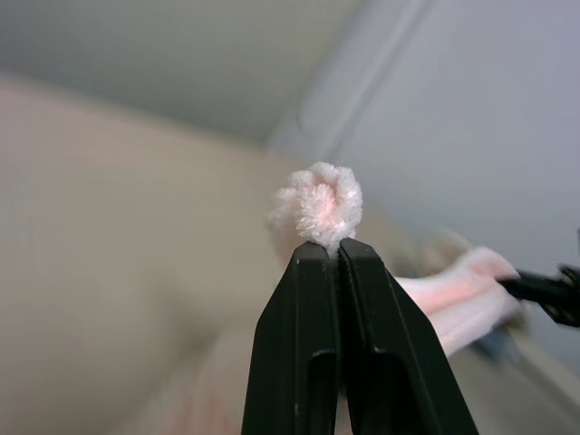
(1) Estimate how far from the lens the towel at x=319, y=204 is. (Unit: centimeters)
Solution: 9.7 cm.
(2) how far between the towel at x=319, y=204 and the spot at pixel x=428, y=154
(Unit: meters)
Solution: 0.879 m or so.
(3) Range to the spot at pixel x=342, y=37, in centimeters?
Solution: Its depth is about 97.4 cm.
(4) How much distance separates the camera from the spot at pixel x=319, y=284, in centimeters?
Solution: That's 7.0 cm.
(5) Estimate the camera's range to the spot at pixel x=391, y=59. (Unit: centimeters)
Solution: It's 91.9 cm away.
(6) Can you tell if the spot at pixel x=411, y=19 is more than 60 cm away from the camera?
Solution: Yes.
